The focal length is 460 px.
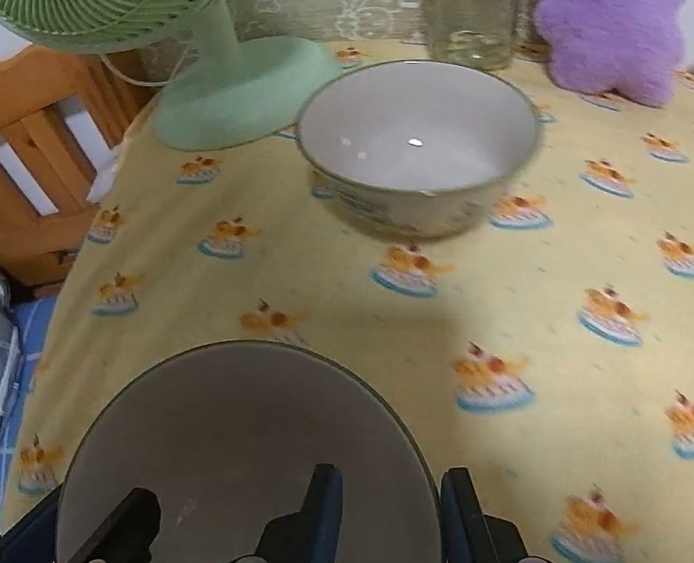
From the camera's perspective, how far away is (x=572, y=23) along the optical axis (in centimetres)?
30.9

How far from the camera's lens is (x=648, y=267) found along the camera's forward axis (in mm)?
237

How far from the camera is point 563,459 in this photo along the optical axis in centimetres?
18.2

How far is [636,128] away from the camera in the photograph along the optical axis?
317mm

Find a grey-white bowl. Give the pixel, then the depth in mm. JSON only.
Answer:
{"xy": [235, 436], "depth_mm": 147}

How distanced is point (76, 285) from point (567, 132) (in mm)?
373

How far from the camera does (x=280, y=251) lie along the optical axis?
0.895 feet

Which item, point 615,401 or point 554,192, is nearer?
point 615,401

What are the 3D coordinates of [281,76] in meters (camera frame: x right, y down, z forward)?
(-0.057, -0.176, 0.365)

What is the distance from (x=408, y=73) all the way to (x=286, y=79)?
0.457 ft

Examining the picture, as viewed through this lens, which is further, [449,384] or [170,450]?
[449,384]

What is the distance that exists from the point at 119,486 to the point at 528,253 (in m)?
0.233

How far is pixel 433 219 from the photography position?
214 millimetres

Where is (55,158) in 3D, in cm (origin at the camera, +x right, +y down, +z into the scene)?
(-40.1, -18.7, 53.4)

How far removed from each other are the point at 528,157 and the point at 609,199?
0.378 ft

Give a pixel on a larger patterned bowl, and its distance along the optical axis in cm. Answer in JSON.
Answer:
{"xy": [419, 144], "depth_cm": 27.3}

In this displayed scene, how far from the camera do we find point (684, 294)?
0.223 metres

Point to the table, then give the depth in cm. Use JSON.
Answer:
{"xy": [543, 301], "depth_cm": 23.1}

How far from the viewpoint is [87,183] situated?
580 millimetres

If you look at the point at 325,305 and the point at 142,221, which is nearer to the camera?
the point at 325,305
